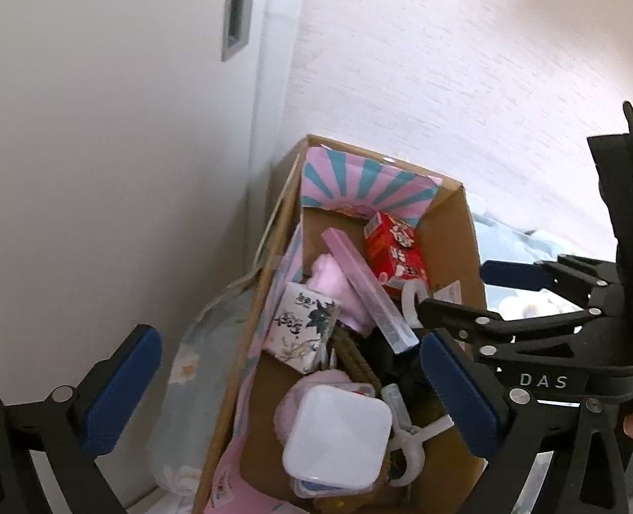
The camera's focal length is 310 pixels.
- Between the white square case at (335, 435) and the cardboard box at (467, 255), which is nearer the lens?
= white square case
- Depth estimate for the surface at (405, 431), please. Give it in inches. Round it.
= 8
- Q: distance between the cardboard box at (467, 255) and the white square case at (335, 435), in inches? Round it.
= 8
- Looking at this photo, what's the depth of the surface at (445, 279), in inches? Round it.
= 11
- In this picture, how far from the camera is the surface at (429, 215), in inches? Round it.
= 13
